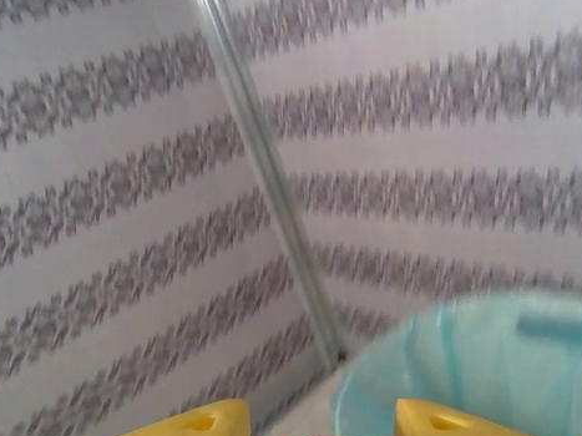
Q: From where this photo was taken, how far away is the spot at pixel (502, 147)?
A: Approximately 53.8 centimeters.
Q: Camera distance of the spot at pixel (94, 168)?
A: Approximately 70.7 centimeters.
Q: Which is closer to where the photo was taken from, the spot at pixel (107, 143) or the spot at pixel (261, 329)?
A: The spot at pixel (107, 143).
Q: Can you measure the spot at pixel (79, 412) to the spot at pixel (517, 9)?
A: Approximately 75.7 centimeters.
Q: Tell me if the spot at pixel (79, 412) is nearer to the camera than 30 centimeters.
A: No.
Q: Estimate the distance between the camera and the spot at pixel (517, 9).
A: Approximately 46.5 centimeters.
